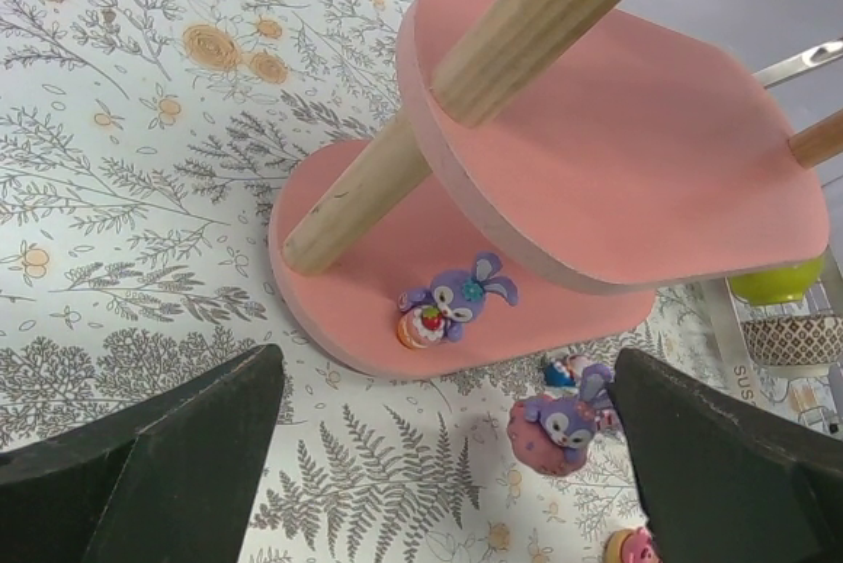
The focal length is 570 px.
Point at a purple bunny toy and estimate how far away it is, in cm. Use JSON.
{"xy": [438, 310], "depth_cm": 35.9}
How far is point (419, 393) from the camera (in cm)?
40.0
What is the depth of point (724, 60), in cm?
43.2
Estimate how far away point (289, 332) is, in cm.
36.1
